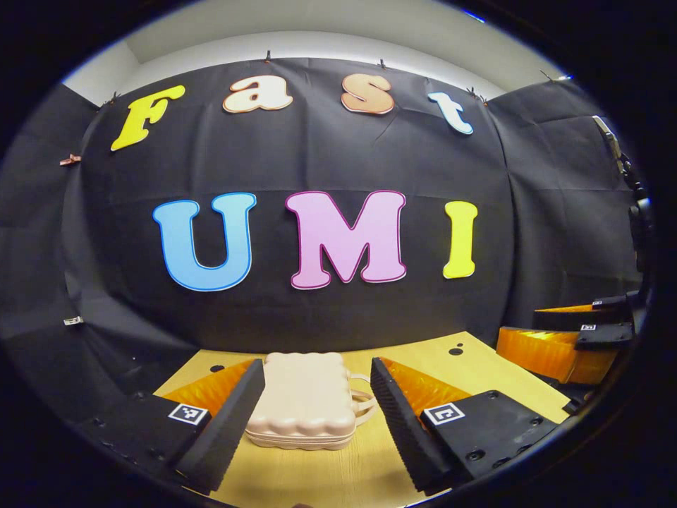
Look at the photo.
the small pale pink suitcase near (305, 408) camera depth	0.268 m
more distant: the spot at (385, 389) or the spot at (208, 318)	the spot at (208, 318)
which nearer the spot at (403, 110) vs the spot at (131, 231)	the spot at (131, 231)
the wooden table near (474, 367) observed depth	0.553 m
